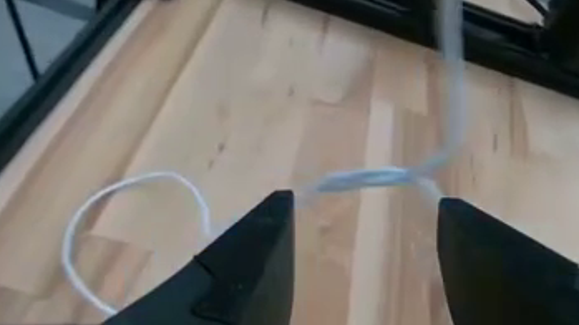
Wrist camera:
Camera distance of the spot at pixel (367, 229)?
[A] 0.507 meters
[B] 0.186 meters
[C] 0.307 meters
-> C
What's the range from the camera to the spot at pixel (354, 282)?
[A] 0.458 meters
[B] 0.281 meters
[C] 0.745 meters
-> B
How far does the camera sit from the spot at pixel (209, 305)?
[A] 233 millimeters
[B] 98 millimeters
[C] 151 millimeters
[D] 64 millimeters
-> D
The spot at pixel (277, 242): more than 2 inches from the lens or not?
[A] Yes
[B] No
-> A
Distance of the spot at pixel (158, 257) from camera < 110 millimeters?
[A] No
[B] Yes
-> A
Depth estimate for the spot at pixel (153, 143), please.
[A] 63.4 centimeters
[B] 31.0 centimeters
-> B
